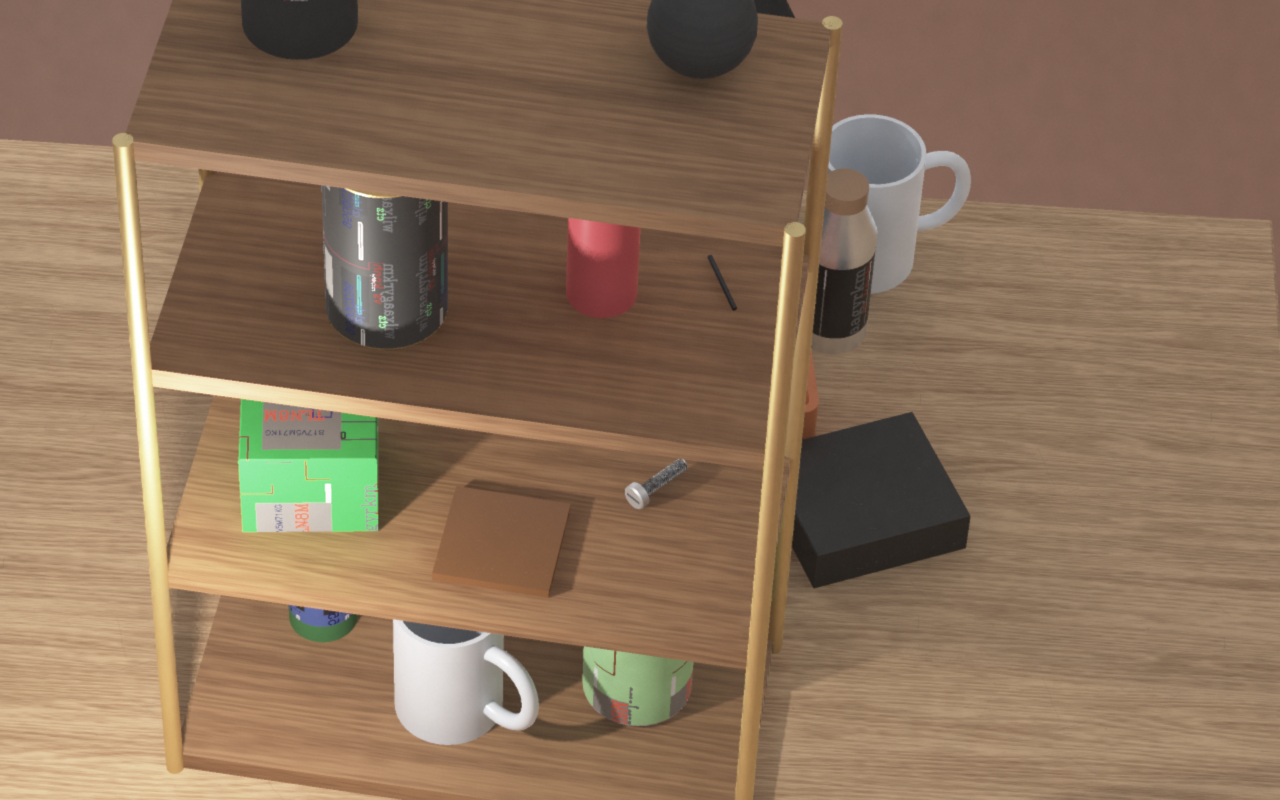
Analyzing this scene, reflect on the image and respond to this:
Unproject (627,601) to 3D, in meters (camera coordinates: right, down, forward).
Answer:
(-0.007, 0.113, 2.222)

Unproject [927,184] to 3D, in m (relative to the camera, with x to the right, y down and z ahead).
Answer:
(0.266, -0.199, 3.653)

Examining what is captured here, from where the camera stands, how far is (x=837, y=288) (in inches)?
100.80

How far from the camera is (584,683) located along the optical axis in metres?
2.378

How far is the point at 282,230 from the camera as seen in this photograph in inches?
85.68

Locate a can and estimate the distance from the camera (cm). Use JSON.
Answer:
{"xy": [384, 266], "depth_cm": 206.6}

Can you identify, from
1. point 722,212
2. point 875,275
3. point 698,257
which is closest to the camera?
point 722,212

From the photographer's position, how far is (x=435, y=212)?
2.056 meters

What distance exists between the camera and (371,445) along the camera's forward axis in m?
2.212

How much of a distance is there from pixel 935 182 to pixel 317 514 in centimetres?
151.3

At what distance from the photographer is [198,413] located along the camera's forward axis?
8.367ft

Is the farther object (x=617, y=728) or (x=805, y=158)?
(x=617, y=728)

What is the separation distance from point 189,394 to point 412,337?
48.3cm

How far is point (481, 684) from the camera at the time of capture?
232.7cm

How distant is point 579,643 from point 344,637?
24.6 centimetres

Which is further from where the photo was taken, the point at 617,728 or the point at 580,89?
the point at 617,728

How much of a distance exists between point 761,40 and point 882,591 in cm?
52.8

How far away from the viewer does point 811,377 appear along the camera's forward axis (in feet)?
8.246

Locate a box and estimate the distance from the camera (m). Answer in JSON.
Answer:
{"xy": [873, 501], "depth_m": 2.475}
